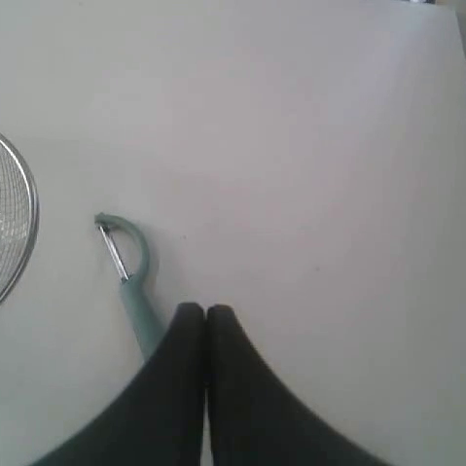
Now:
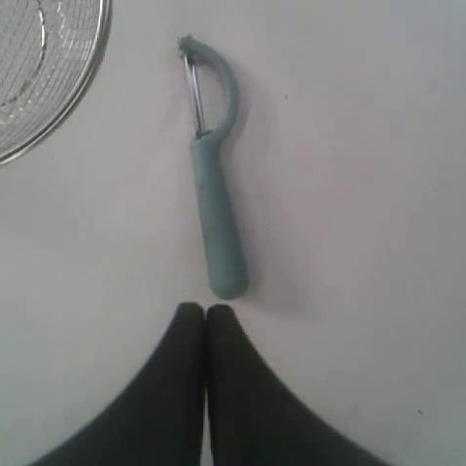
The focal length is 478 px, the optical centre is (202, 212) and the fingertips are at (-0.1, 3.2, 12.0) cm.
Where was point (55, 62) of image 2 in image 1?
[0, 256]
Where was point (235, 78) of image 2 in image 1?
[143, 233]
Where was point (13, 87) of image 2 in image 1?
out of view
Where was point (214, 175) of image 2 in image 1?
[143, 307]
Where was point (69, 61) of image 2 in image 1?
[11, 251]
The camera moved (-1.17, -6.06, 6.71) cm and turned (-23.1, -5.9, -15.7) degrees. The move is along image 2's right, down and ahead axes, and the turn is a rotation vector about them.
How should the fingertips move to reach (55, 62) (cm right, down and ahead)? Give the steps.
Same point in image 1: (0, 256)
Lens distortion: small
Without the rotation = (0, 256) rotated by (23.1, 5.9, 15.7) degrees = (67, 10)
Parallax in y = 10 - 62 = -52 px
Pixels from centre = 10 - 212 = -202 px
Depth = (focal length · move down - pixels from centre · move ahead) / parallax = (478 · (-6.06) - (-202) · 6.71) / (-52) = (-2896.68 - (-1355.42)) / (-52) = -1541.26 / (-52) = 29.6 cm
Right of the camera = (x - centre x) · depth / focal length = (55 - 202) · 29.6 / 478 = -9.1 cm
Down from the camera = (y - centre y) · depth / focal length = (62 - 212) · 29.6 / 478 = -9.3 cm
From the fingertips = (right, down, depth) - fingertips = (-9.1, -9.3, 29.6) - (-0.1, 3.2, 12.0) = (-9.0, -12.5, 17.6) cm
Between the fingers? no
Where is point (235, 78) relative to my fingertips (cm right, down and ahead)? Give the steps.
Same point in image 1: (143, 233)
Lens distortion: small
Without the rotation = (143, 233) rotated by (23.1, 5.9, 15.7) degrees = (214, 24)
Parallax in y = 24 - 78 = -54 px
Pixels from centre = 24 - 212 = -188 px
Depth = (focal length · move down - pixels from centre · move ahead) / parallax = (478 · (-6.06) - (-188) · 6.71) / (-54) = (-2896.68 - (-1261.48)) / (-54) = -1635.2 / (-54) = 30.3 cm
Right of the camera = (x - centre x) · depth / focal length = (235 - 202) · 30.3 / 478 = 2.1 cm
Down from the camera = (y - centre y) · depth / focal length = (78 - 212) · 30.3 / 478 = -8.5 cm
From the fingertips = (right, down, depth) - fingertips = (2.1, -8.5, 30.3) - (-0.1, 3.2, 12.0) = (2.2, -11.7, 18.3) cm
Between the fingers? no
